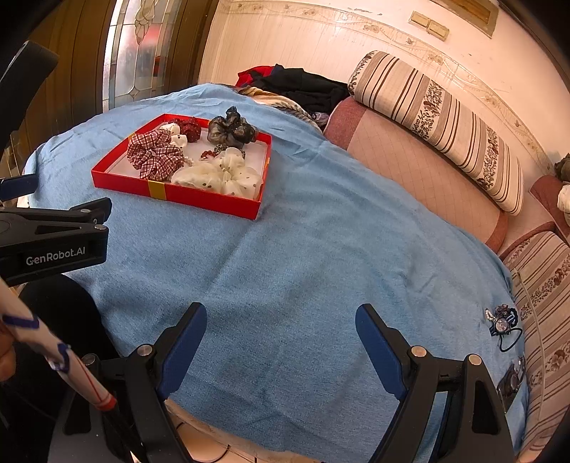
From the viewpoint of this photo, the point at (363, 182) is 47.2 cm away.
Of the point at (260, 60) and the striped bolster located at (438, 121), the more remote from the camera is the point at (260, 60).
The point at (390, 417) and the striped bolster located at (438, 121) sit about 73.4 cm from each other.
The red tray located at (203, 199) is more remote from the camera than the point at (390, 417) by 10.5 cm.
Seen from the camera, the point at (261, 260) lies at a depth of 25.0 cm.
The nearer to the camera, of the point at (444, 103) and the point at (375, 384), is the point at (375, 384).
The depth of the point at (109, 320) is 15.6 cm.
